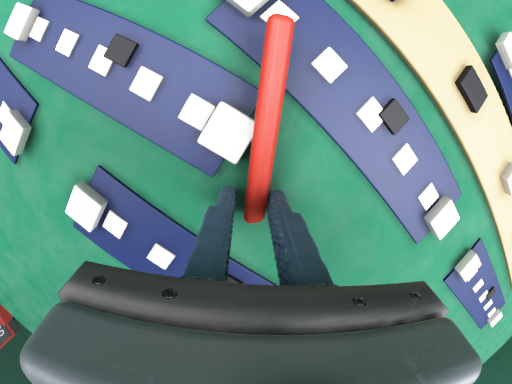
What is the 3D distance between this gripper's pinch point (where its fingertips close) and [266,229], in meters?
0.035

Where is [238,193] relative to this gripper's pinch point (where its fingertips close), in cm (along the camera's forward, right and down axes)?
(0.6, -1.2, -0.6)

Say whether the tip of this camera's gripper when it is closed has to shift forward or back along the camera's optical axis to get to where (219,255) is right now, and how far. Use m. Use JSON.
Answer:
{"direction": "back", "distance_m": 0.099}

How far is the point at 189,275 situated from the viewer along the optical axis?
0.092 m

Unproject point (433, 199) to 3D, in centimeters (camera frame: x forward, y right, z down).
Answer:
(21.6, 18.2, 0.8)

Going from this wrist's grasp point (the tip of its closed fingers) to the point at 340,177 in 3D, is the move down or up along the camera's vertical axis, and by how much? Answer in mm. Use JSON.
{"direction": "up", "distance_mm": 20}

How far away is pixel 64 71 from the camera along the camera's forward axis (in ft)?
0.537

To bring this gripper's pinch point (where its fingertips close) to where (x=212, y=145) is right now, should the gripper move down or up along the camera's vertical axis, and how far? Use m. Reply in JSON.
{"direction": "up", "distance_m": 0.041}

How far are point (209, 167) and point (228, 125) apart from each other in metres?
0.041

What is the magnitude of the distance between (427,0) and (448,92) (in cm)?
9.1

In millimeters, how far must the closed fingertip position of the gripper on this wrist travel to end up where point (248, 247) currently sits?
50

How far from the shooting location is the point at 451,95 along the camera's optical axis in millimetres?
178

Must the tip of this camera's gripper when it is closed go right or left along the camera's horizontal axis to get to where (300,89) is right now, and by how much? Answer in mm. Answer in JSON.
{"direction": "right", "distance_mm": 37}

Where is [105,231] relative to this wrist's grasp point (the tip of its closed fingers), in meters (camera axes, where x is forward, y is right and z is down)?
(0.009, -0.145, 0.031)

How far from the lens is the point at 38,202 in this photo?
0.209m

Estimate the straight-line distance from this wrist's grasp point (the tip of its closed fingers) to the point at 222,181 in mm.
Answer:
30

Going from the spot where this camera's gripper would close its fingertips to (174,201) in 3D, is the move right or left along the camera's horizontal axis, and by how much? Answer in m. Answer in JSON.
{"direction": "left", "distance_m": 0.068}

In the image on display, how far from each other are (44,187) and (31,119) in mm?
73

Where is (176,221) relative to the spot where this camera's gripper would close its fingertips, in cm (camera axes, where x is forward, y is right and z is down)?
(1.2, -6.8, 1.9)

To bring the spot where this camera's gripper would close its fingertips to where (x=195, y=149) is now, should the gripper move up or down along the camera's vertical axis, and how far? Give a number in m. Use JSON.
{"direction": "up", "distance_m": 0.041}
